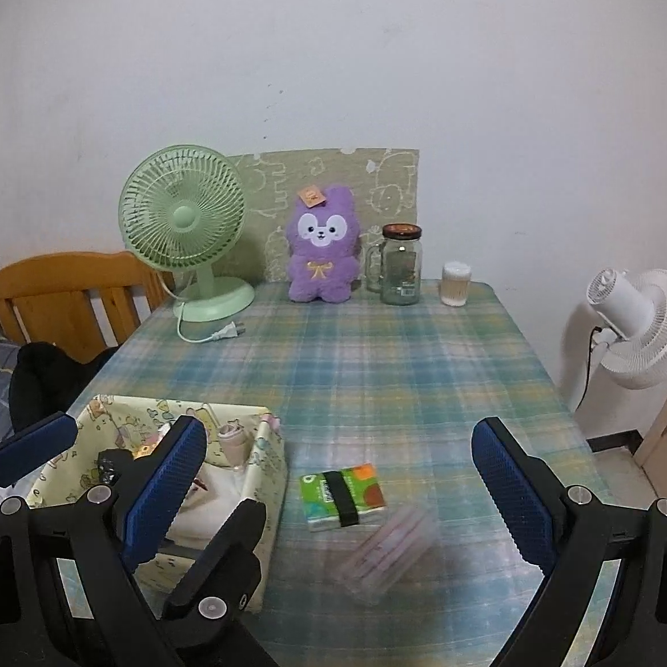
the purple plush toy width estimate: 12.7cm
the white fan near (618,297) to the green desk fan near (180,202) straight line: 82.5cm
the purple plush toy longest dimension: 18.3cm
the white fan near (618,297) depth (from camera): 54.4cm
